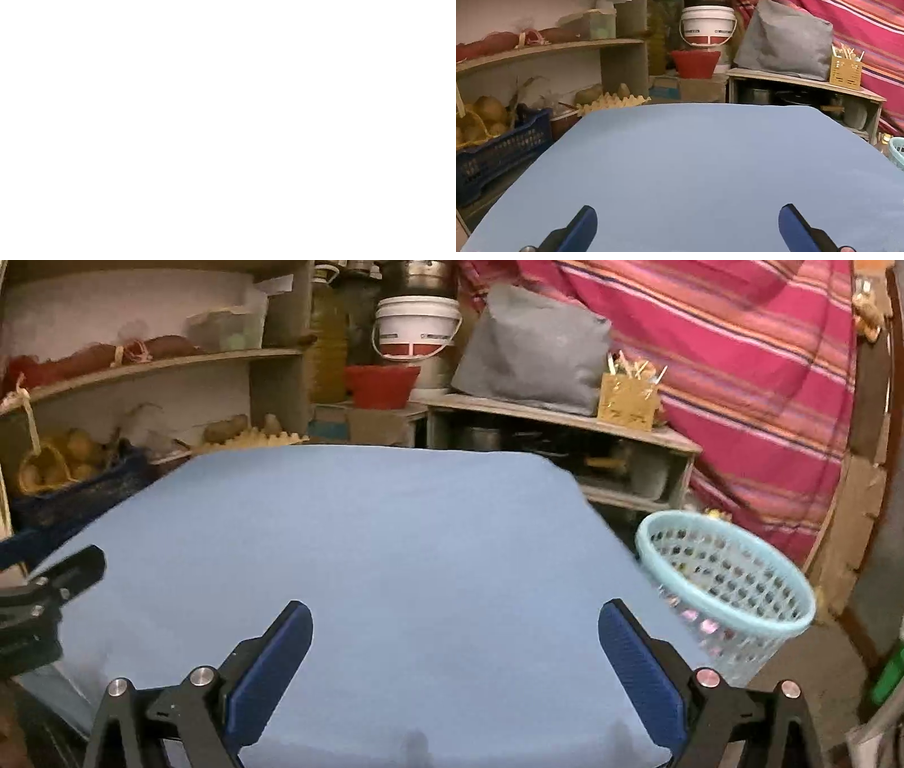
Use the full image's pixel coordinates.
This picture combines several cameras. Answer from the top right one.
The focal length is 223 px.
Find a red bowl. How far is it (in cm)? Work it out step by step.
Location: (695, 63)
Opposite edges: (674, 64), (716, 64)
Size in pixels = 716 - 674 = 42 px
Real size ~ 18.6 cm
Depth = focal length * real size / size in pixels = 223 * 18.6 / 42 = 98.8 cm
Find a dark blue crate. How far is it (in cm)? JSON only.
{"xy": [495, 153], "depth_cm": 37.8}
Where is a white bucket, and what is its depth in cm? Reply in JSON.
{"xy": [707, 27], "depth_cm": 103.5}
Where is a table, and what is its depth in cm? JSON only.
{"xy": [686, 164], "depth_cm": 35.2}
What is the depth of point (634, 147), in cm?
41.0
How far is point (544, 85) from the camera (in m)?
0.71
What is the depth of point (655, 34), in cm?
103.4
